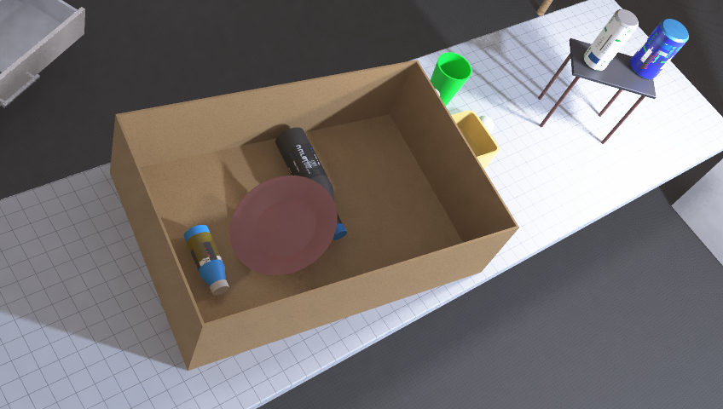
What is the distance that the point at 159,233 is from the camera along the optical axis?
1326mm

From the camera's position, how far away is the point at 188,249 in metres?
1.486

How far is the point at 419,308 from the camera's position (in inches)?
61.54

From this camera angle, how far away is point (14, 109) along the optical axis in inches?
88.43

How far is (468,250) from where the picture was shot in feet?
4.897

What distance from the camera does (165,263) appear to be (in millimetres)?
1333

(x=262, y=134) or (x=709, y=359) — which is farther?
(x=709, y=359)

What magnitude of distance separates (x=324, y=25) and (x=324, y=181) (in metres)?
1.303

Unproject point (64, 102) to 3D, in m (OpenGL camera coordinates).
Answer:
(-0.806, 0.276, -2.304)

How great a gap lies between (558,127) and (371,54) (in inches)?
38.18

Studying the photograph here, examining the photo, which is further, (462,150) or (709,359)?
(709,359)

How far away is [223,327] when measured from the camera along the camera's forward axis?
1276 mm

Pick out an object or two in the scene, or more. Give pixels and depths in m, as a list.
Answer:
- can (610, 39): 1.715 m

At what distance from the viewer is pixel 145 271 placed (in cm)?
144.2

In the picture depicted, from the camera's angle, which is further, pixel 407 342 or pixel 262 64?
pixel 262 64

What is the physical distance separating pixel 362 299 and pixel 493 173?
49.3 centimetres

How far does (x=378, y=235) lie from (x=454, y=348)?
73.6 cm

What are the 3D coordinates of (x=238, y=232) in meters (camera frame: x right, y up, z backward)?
(-0.222, -0.050, -1.530)
